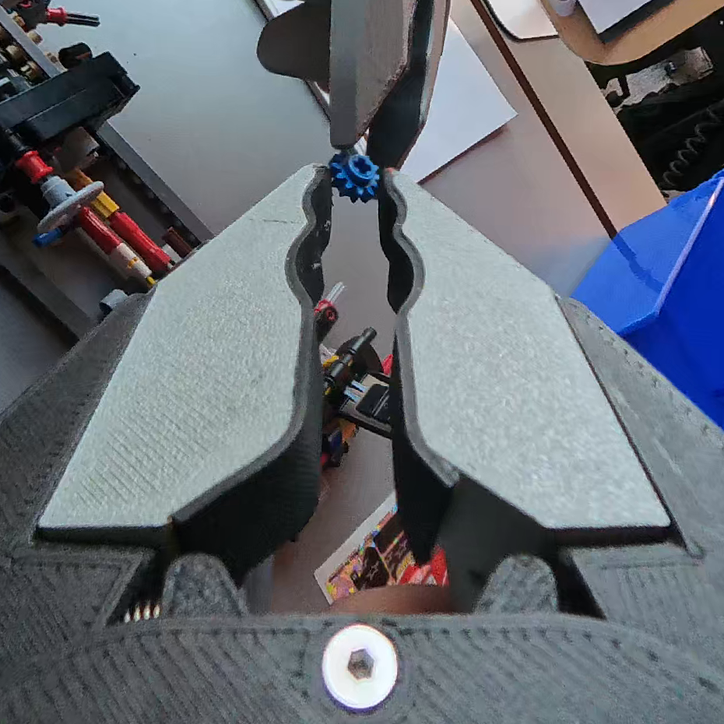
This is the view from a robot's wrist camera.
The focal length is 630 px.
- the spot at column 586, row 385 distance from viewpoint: 0.083 m
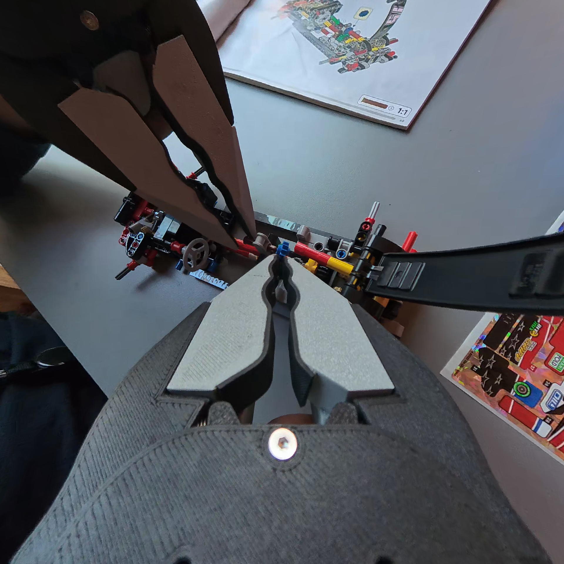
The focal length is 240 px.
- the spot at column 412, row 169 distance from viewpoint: 0.190 m
